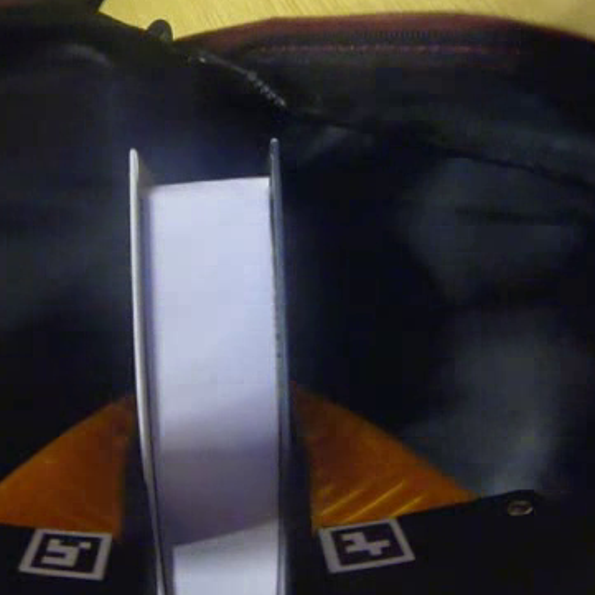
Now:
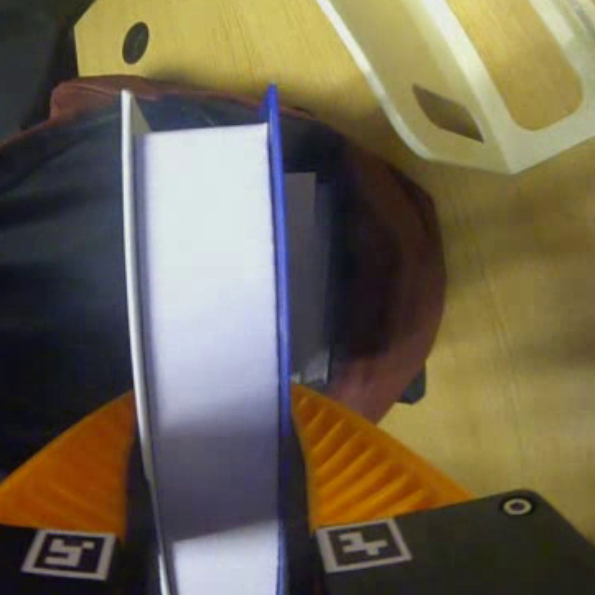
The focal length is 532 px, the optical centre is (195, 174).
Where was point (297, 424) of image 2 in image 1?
on the gripper
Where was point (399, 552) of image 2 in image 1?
on the gripper
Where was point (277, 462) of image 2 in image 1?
on the gripper
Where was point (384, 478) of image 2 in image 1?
on the gripper
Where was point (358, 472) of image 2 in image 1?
on the gripper
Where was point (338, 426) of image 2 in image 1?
on the gripper
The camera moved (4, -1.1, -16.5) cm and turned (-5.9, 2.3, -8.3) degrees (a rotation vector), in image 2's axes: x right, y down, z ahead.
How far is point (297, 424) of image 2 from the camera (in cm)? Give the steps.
Match in image 1: it moves with the camera, so can't triangulate
Depth by eye ≈ 11.2 cm
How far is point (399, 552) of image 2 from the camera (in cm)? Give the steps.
Match in image 1: it moves with the camera, so can't triangulate
Depth by eye ≈ 5.7 cm
